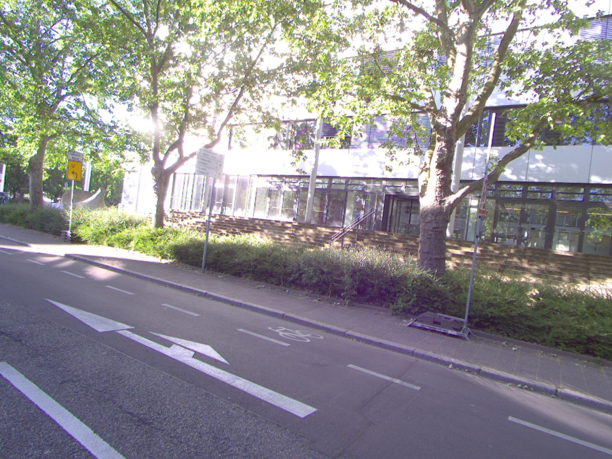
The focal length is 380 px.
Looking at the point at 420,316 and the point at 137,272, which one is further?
the point at 137,272

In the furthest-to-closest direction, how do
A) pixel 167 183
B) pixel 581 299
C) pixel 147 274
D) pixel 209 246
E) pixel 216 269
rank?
pixel 167 183, pixel 209 246, pixel 216 269, pixel 147 274, pixel 581 299

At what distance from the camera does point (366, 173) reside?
75.6 feet

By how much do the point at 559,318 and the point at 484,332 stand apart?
1.39m

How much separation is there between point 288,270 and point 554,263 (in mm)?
9785

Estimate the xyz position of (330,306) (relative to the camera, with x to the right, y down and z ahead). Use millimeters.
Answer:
(564, 1707, 8562)

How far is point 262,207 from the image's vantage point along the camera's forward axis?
28.7 m

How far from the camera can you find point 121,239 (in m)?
14.1

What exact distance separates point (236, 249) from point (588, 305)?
9035 millimetres

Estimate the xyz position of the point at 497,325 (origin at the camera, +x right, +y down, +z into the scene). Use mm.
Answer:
(3779, 1818, 7309)

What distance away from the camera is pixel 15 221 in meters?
19.1

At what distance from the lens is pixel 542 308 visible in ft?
25.4

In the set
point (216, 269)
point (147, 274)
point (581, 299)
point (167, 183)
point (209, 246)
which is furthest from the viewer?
point (167, 183)

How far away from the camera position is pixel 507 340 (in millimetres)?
6989

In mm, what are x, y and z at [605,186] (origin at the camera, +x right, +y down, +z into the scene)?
(13538, -1856, 16744)

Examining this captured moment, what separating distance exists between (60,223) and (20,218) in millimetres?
4137

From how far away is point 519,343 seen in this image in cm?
686

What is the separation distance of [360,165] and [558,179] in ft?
34.1

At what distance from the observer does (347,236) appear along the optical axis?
18127 mm

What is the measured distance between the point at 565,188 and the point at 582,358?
722 inches

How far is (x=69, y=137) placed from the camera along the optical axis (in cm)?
2038

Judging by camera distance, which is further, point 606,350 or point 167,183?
point 167,183

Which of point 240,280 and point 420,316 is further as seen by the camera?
point 240,280
